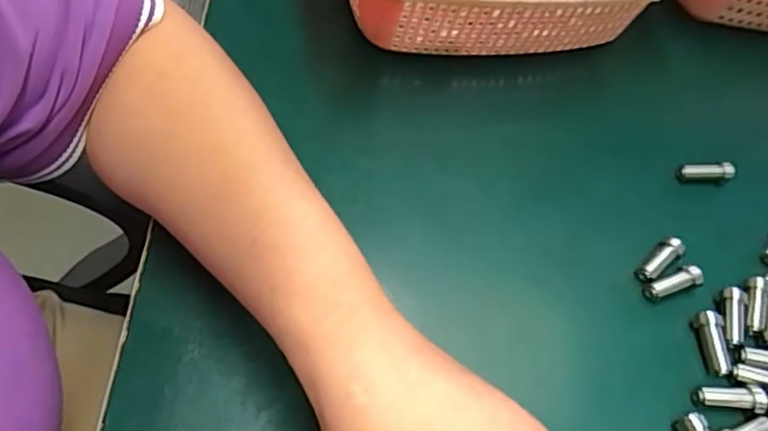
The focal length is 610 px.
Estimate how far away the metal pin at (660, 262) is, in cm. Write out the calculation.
Endpoints: (638, 279), (681, 240)
Real span ≈ 2.8 cm
Span in pixels = √((681 - 638)² + (279 - 240)²) = 58 px
Distance from the camera = focal length · real span / span in pixels = 610 · 2.8 / 58 = 29.4 cm
